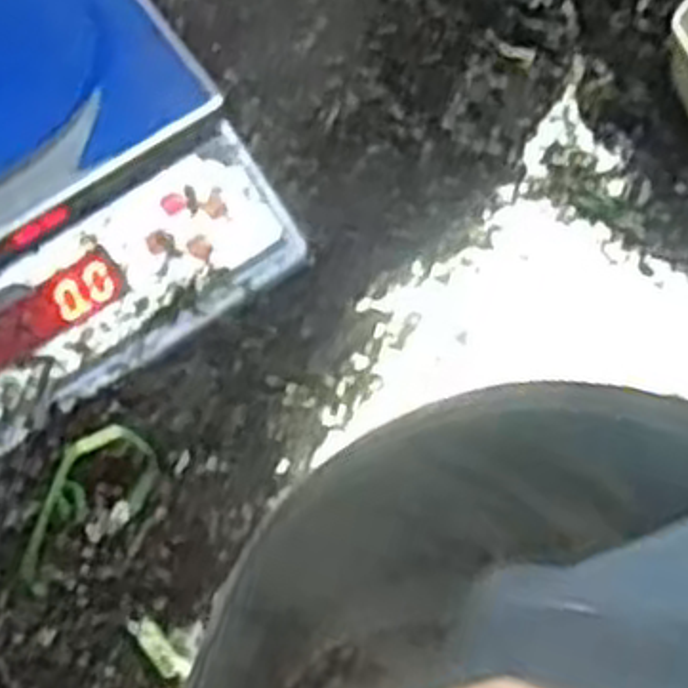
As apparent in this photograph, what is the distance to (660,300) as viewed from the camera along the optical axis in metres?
0.90

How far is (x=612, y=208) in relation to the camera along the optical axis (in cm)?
91.2

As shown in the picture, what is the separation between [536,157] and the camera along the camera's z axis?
0.92 meters

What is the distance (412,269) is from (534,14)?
0.20m

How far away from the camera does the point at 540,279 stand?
2.959ft

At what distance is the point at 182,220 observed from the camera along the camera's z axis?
833mm

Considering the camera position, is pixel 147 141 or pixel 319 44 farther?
pixel 319 44

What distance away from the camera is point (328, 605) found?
1.377ft

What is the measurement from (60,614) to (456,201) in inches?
13.97

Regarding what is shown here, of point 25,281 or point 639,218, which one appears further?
point 639,218

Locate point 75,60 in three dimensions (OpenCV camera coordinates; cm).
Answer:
(-16.1, -17.0, 81.5)

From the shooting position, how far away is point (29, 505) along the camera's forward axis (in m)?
0.81

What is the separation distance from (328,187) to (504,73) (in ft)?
0.47

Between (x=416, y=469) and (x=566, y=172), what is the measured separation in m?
0.53

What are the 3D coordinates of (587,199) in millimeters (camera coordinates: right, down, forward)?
(161, -96, 912)

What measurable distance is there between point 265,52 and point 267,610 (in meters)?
0.58

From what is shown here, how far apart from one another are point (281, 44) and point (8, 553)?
1.248 feet

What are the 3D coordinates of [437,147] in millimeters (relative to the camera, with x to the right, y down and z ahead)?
(61, -129, 900)

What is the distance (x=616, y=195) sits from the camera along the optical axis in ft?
3.00

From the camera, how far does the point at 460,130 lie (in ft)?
2.96
